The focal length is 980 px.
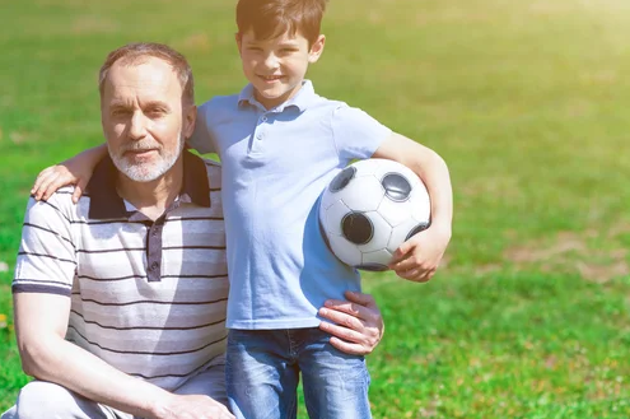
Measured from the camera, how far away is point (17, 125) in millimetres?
14862

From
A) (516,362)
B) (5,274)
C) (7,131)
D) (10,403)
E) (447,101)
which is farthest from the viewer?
(447,101)

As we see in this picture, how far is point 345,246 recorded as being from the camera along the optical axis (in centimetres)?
363

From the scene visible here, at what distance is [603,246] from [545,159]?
3959 millimetres

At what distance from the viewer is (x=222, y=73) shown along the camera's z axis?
19491 millimetres

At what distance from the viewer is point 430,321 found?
7.13 meters

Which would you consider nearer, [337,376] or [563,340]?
[337,376]

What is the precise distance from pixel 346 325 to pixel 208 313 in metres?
0.56

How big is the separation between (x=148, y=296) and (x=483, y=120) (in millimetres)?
12661

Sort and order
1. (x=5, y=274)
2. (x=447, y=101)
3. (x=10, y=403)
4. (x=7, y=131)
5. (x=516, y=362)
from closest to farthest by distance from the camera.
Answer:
1. (x=10, y=403)
2. (x=516, y=362)
3. (x=5, y=274)
4. (x=7, y=131)
5. (x=447, y=101)

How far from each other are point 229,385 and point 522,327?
3.83 meters

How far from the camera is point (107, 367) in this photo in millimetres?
3519

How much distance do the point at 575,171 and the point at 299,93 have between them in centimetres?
911

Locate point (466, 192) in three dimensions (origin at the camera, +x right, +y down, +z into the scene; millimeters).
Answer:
(1762, -193, 11412)

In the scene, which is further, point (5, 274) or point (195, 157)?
point (5, 274)

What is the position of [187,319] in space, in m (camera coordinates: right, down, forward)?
(-0.49, 0.42, 3.77)

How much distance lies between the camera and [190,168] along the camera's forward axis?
3.87 metres

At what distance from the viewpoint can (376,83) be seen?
18885 mm

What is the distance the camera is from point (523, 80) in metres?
19.0

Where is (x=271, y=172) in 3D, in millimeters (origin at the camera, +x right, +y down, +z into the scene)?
(-162, -138, 3680)

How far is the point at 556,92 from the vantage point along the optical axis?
1793 cm

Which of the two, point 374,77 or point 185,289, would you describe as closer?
point 185,289

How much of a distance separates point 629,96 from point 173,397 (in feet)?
50.0
